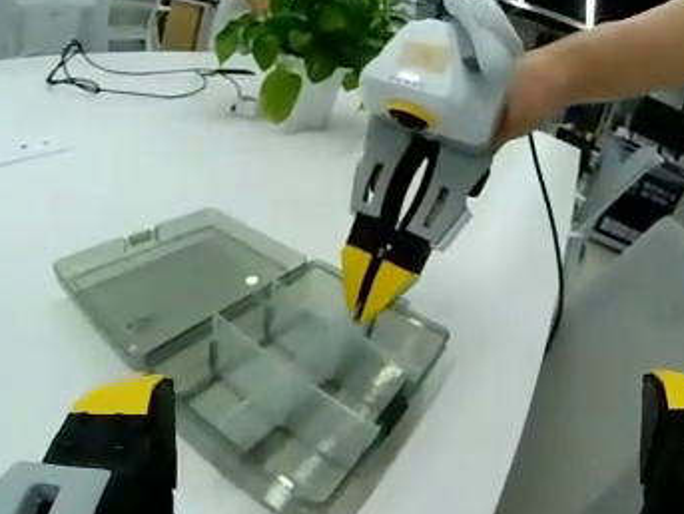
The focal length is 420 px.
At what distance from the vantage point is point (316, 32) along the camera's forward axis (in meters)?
0.61

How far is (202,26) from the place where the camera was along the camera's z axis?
410.1 cm

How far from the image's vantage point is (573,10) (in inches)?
161.00

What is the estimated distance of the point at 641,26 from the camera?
20.4 cm

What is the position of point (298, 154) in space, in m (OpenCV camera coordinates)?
(-0.068, -0.153, 0.621)

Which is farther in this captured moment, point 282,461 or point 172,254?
point 172,254

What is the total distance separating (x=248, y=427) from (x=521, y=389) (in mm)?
209

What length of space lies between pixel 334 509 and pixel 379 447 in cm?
5.4

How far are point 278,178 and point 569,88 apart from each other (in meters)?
0.38

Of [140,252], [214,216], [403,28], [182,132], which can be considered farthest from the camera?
[182,132]

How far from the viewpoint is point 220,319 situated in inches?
9.15

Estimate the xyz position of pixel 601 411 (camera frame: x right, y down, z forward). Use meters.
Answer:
(0.177, 0.118, 0.244)

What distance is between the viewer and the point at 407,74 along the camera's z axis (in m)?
0.18

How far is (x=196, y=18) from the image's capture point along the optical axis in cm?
403.4

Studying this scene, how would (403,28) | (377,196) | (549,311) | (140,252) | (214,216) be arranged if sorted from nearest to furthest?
1. (403,28)
2. (377,196)
3. (140,252)
4. (214,216)
5. (549,311)

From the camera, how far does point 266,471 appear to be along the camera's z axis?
0.17m

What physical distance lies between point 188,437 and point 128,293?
104 millimetres

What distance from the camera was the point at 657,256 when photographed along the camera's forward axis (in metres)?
0.31

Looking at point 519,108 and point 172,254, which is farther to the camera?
point 172,254

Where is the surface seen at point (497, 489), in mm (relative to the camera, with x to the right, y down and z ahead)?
(89, 149, 221)

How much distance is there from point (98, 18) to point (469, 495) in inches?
52.83

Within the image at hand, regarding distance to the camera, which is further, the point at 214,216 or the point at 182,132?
the point at 182,132

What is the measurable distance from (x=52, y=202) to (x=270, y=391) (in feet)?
0.98
